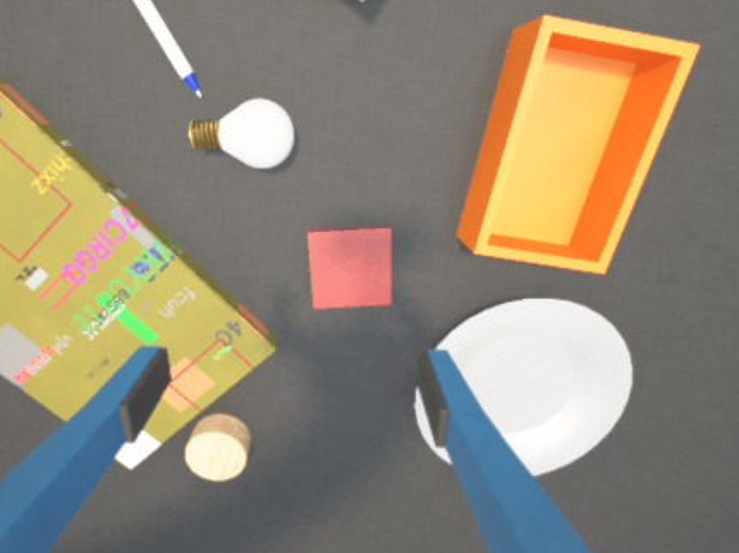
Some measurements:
Question: How far the fingers are from the tile seen at (351, 267)?
Answer: About 18.4 centimetres.

Question: hand lined up w/ the bulb to within 3 centimetres? Return a boolean.
Answer: False

Question: Is the fingertip distance to the cylinder shorter than 12 centimetres? Return a boolean.
Answer: False

Question: In gripper-forward terms, how far away is the tray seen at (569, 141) from the tips?
Answer: 18.6 centimetres.

Question: The bulb — how far ahead of the fingertips along the approach axis?
Answer: 15.1 centimetres.

